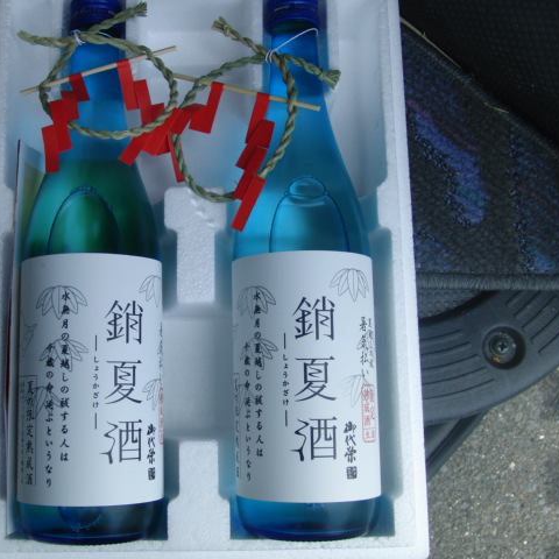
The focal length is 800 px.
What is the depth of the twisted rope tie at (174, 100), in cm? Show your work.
Endpoints: (18, 32), (284, 154)
Real size ≈ 15.3 cm
Size in the image = sqrt((284 - 18)^2 + (154 - 32)^2) = 293 px
Distance from the camera = focal length * real size / size in the image = 800 * 15.3 / 293 = 41.8 cm
